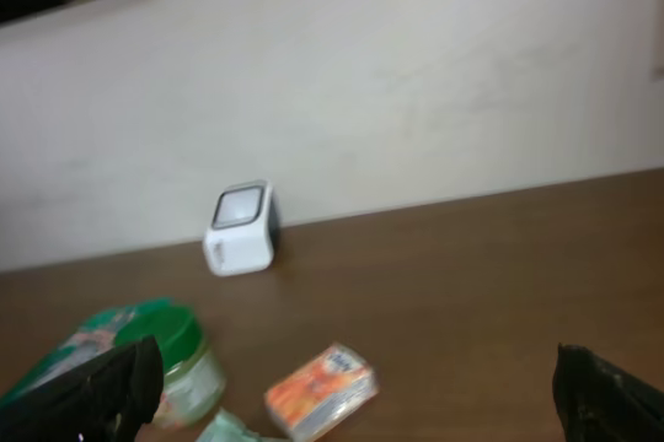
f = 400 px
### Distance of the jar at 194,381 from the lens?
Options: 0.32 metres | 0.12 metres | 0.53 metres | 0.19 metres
0.32 metres

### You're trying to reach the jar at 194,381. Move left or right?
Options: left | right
left

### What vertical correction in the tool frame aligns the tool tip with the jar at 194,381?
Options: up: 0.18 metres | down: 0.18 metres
down: 0.18 metres

